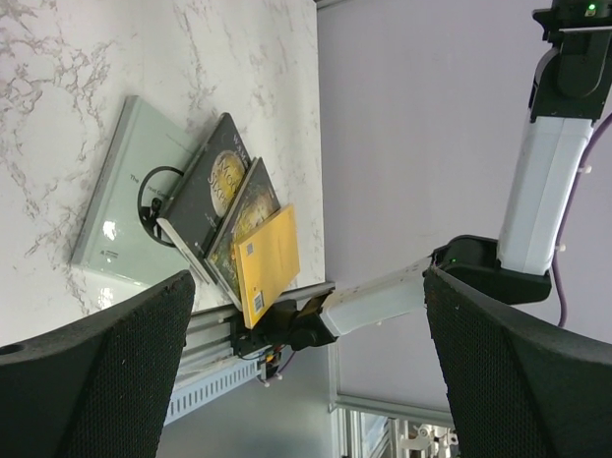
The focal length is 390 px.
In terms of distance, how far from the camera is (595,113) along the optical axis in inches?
14.61

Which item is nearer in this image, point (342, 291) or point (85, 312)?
point (85, 312)

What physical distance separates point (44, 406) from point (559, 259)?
0.870 metres

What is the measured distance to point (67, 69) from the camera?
0.418 metres

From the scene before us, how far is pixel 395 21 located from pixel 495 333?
3.212ft

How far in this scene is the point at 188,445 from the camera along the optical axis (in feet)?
1.767

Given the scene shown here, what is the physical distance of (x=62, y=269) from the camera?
405 millimetres

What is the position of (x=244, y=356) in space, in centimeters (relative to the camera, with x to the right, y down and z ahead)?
(-10.4, 21.5, 65.0)

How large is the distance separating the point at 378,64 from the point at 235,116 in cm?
44.3

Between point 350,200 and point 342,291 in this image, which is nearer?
point 342,291

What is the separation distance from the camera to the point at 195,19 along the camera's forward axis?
0.592 meters

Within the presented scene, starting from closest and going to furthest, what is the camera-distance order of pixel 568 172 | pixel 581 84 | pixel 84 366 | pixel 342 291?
pixel 84 366 < pixel 581 84 < pixel 568 172 < pixel 342 291

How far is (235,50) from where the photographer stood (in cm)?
67.5

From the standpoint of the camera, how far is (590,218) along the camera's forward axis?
2.363 ft

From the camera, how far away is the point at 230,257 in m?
0.576

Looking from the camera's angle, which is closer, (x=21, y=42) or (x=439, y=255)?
(x=21, y=42)

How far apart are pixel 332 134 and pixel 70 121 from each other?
66.3 cm

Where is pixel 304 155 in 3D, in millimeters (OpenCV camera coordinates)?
(-3, -166, 877)

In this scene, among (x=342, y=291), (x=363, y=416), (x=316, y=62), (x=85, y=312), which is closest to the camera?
(x=85, y=312)

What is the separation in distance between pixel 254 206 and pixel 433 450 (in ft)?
4.156

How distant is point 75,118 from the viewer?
424 millimetres

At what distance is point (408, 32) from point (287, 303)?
676 mm

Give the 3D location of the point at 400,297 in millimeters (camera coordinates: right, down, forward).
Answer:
(134, 97, 542)
